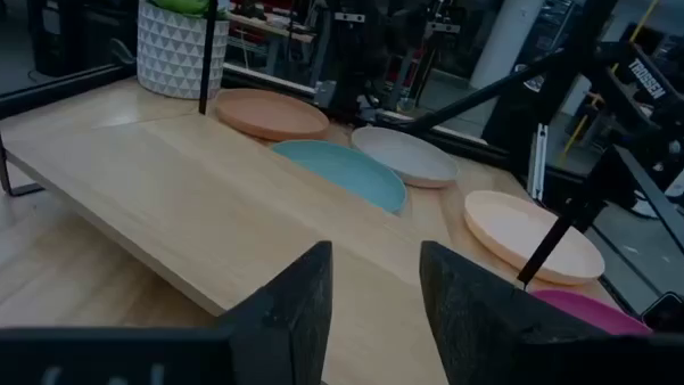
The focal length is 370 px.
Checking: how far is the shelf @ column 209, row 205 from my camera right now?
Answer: 30.1 centimeters
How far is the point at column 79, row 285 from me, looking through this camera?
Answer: 24.5 centimeters
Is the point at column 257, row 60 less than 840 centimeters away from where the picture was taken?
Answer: yes
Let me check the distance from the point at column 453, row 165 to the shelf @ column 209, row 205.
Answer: 48.3 centimeters
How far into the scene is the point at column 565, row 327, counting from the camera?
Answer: 5.8 centimeters
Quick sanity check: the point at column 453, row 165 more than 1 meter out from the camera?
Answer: no
